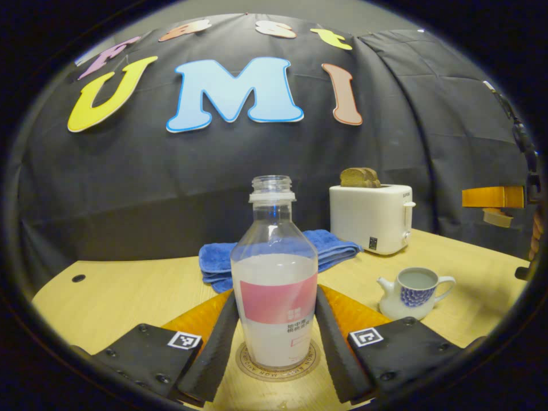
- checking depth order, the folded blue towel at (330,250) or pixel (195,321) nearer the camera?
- Pixel (195,321)
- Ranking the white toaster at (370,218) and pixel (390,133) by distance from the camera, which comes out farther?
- Pixel (390,133)
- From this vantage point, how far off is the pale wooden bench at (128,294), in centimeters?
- 24.8 centimeters
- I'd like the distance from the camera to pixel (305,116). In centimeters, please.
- 46.7 centimeters
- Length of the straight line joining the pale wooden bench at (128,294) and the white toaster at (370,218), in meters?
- 0.585 meters
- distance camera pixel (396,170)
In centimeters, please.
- 57.2 centimeters
